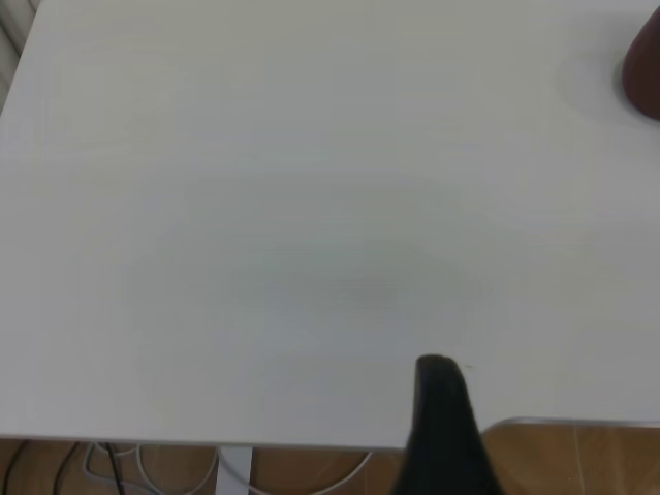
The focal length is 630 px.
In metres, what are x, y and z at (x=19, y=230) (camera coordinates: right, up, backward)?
(-0.260, 0.014, -0.538)

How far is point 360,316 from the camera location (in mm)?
492

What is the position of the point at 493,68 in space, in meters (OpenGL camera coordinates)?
(0.152, 0.167, -0.593)

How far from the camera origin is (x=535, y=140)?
55.7 centimetres

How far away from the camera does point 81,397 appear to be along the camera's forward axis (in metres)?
0.47

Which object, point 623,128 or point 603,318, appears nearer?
point 603,318

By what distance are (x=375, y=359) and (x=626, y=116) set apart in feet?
1.04

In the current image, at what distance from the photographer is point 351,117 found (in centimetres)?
57.6

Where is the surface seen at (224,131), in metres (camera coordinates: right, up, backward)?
(-0.095, 0.105, -0.575)

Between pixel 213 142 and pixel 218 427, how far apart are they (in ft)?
0.83

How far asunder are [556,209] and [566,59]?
162 millimetres

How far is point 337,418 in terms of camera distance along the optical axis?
0.46 m

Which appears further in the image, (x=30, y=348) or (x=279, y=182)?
(x=279, y=182)

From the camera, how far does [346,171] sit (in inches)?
21.71

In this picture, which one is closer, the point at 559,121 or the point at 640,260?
the point at 640,260

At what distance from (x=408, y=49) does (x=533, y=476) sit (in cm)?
87.5

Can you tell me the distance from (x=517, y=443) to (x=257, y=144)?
87.6 centimetres

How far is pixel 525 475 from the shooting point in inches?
45.71

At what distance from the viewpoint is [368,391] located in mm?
466

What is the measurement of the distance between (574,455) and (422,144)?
86.1 centimetres

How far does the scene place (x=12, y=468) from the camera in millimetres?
1218
